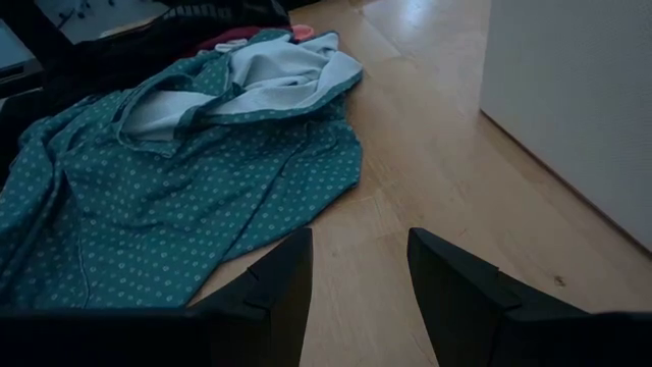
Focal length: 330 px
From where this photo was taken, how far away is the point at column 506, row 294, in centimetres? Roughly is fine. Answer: I'd estimate 6cm.
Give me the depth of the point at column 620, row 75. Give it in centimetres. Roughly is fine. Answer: 15cm from the camera.
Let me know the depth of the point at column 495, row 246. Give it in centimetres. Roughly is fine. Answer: The point at column 495, row 246 sits about 19cm away.
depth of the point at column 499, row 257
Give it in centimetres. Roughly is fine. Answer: 18cm or so.
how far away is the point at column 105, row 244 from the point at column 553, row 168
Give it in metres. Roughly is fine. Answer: Looks like 0.30m.
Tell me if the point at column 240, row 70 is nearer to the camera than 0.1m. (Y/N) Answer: N
